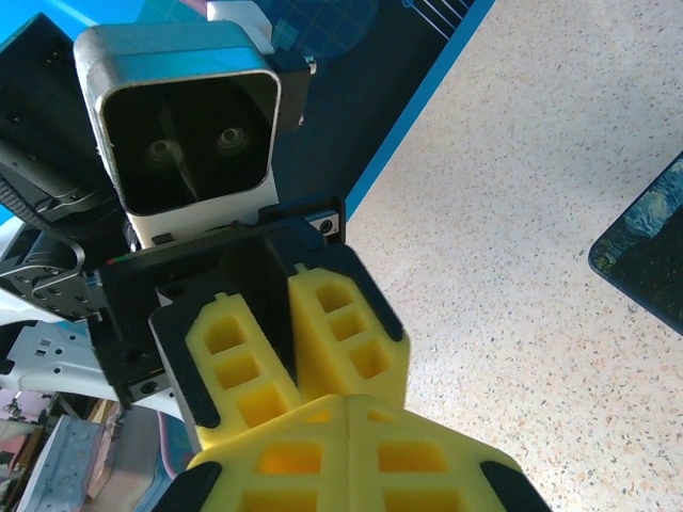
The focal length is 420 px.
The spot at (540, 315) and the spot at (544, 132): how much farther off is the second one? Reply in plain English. Looks like 0.079 m.
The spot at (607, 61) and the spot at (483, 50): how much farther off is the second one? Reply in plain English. Looks like 0.186 m.
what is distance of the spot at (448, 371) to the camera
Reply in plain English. Maybe 0.403 m.
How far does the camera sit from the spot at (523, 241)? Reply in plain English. Its depth is about 0.394 m.
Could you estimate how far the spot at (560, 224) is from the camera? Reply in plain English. The camera is 0.368 m from the spot at (560, 224).
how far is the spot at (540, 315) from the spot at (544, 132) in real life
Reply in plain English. About 0.199 m.
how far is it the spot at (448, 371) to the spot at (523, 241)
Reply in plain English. Around 0.143 m.
